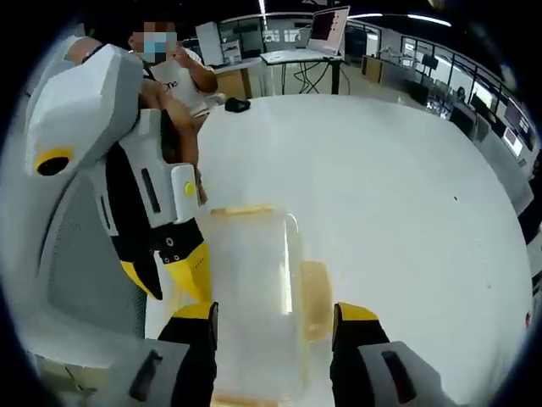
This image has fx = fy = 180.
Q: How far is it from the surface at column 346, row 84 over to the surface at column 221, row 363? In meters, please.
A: 4.019 m.
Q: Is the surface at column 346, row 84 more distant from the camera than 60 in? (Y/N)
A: Y.
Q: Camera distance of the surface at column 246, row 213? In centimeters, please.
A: 25.7 cm.
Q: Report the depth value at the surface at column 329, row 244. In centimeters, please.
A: 21.9 cm.
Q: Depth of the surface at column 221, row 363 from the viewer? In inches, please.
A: 5.9 in.
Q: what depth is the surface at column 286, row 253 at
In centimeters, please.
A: 21.9 cm.
